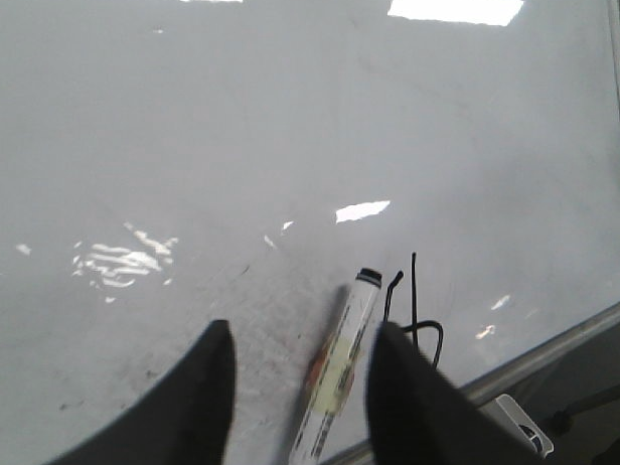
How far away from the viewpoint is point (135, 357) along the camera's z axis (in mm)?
232

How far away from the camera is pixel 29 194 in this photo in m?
0.205

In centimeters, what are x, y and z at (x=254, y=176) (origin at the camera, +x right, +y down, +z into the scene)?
(-3.0, -3.0, 26.7)

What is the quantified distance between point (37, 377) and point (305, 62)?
0.679ft

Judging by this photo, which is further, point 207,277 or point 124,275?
point 207,277

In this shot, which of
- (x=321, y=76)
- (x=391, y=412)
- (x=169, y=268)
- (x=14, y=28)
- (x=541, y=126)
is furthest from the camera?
(x=541, y=126)

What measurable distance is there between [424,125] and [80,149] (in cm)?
22.7

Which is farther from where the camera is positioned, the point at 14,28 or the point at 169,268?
the point at 169,268

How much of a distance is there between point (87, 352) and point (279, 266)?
10.5cm

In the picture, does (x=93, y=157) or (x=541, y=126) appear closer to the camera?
(x=93, y=157)

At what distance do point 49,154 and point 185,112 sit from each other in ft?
0.213

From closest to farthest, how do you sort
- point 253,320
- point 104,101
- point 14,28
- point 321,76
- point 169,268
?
point 14,28 < point 104,101 < point 169,268 < point 253,320 < point 321,76

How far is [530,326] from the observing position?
0.429m

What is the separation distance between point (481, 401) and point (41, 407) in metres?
0.298

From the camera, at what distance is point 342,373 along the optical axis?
0.285 metres

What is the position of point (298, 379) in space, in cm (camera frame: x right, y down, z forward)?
(-0.7, 8.4, 28.6)

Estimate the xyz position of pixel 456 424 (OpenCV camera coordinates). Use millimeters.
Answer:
(22, 28, 76)

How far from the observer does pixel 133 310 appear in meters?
0.231

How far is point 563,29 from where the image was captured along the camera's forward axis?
18.00 inches

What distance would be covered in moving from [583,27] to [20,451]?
1.810 feet

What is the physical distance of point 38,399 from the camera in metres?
0.209

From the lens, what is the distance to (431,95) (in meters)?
0.351

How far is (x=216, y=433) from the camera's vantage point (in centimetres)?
9.5
